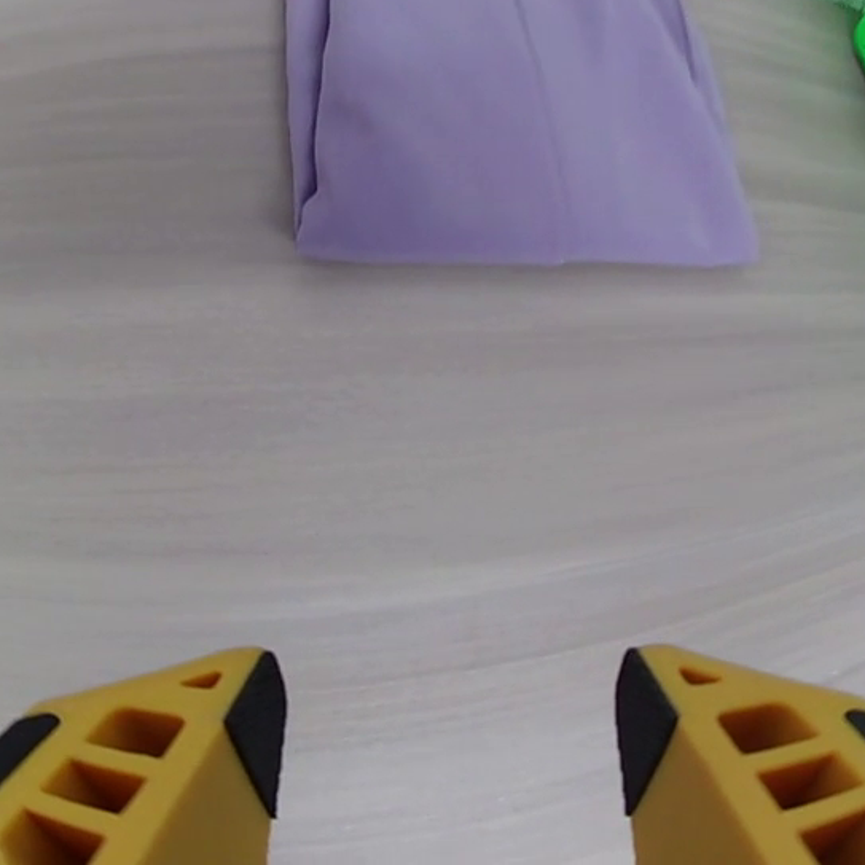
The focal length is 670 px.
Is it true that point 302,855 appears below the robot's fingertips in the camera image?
yes

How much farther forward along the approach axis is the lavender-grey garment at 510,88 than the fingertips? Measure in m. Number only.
0.248

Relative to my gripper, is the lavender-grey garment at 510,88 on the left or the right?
right

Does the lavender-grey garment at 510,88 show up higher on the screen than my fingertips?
yes

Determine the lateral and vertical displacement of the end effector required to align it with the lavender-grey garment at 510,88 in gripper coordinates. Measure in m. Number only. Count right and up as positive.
(0.035, 0.066)

